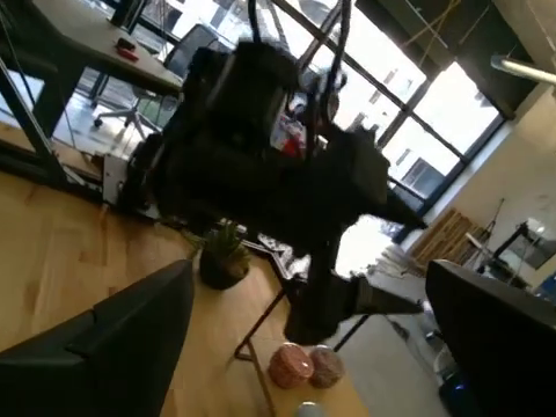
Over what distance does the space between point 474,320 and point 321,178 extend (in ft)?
0.589

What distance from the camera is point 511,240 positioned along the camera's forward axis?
10.318 ft

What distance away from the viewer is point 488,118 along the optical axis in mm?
4791

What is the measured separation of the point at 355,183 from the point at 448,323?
150 mm

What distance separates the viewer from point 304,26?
3816 mm

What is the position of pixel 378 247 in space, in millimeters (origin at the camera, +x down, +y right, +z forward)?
(507, 1312, 4890)

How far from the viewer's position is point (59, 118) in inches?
44.32

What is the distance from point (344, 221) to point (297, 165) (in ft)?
0.180

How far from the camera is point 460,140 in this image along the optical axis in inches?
191.54

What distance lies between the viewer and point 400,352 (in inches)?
114.91

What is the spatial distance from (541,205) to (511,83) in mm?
1693

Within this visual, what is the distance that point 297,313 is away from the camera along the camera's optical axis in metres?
0.270

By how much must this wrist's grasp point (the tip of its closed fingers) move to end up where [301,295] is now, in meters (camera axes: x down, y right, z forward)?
(0.043, 0.006, 0.158)

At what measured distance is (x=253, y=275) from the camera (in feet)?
2.821

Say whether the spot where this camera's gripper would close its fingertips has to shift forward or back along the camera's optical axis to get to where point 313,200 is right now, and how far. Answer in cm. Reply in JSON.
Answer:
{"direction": "forward", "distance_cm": 15.9}

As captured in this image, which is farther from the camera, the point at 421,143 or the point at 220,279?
the point at 421,143

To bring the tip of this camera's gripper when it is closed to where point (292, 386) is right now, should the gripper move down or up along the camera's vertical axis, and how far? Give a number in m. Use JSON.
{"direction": "down", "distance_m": 0.238}

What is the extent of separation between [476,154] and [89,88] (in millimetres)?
4631

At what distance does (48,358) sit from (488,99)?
5.471m

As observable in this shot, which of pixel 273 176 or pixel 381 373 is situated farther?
pixel 381 373

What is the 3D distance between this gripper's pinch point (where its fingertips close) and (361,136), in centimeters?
16.2

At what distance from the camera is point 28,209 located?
0.610m

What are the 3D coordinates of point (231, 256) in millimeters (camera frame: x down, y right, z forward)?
(90, -87, 705)

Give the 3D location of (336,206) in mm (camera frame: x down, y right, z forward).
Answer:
(-1, 41, 264)

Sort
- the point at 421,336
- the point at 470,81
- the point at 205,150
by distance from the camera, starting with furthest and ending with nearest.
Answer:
1. the point at 470,81
2. the point at 421,336
3. the point at 205,150

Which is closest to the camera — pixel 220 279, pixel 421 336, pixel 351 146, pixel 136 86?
pixel 351 146

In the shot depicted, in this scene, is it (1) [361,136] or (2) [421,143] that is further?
(2) [421,143]
